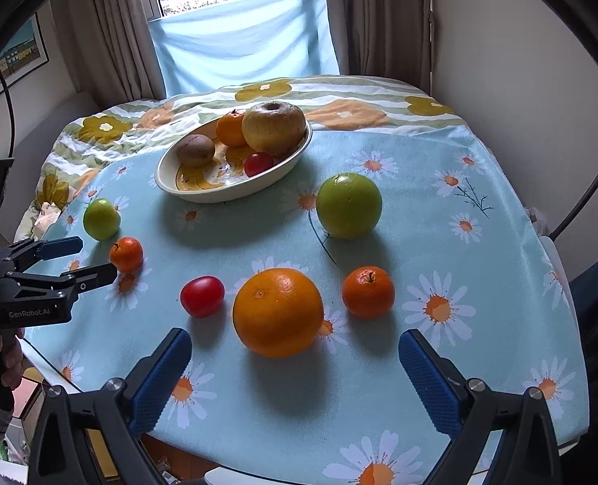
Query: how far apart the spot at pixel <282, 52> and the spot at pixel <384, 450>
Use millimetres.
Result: Looks like 1672 millimetres.
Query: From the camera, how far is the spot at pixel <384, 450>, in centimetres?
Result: Approximately 10.6 centimetres.
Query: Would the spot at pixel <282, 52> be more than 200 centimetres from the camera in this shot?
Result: no
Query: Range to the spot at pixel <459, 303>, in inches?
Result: Roughly 6.4 inches from the viewpoint.
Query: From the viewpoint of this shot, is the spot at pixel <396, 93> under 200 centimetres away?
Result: yes
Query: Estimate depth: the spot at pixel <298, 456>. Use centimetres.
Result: The spot at pixel <298, 456> sits about 10.9 centimetres away.
